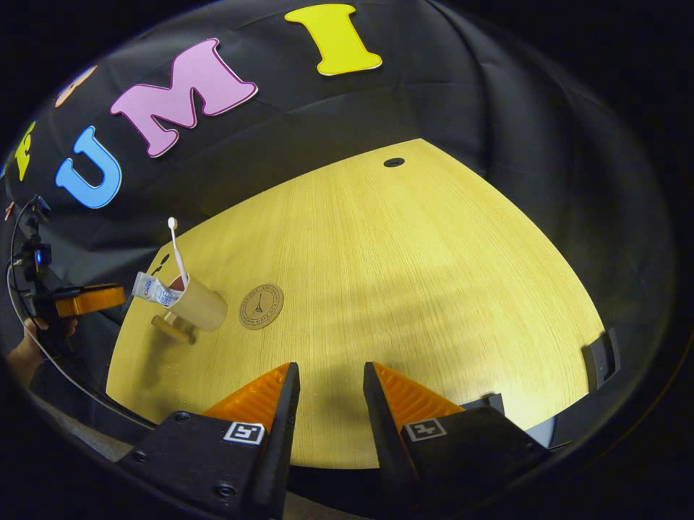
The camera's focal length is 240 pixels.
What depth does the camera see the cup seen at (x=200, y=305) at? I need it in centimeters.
Estimated at 32.7 centimeters.

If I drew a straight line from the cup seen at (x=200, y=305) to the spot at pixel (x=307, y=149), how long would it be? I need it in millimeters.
Roughly 530 millimeters.

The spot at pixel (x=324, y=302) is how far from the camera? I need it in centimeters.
About 31.9 centimeters.

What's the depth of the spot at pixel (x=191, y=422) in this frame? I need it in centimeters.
The depth is 5.3 centimeters.

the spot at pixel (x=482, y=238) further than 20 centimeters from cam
yes

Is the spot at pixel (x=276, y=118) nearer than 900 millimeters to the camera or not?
yes

